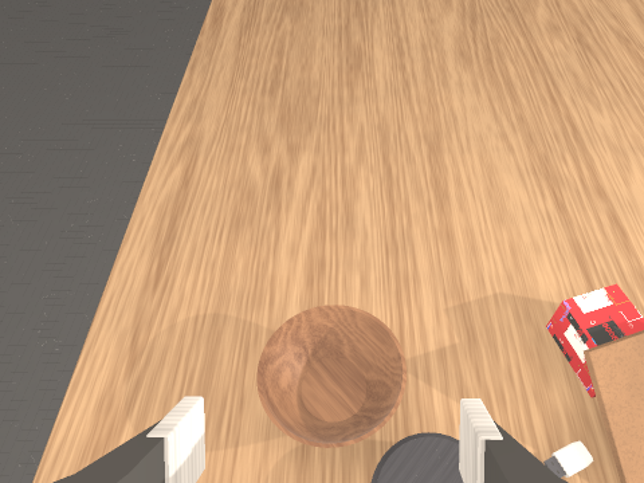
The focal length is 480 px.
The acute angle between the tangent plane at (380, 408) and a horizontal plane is 56 degrees.
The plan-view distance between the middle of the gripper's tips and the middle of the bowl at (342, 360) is 4.1 inches.
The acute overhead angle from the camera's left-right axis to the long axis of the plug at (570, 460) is 21 degrees.
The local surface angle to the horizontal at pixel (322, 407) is 0 degrees.
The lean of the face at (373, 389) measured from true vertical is 41 degrees.
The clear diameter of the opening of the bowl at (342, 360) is 4.1 inches.
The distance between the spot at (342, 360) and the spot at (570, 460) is 7.3 inches.
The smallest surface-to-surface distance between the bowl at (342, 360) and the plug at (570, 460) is 4.6 inches.
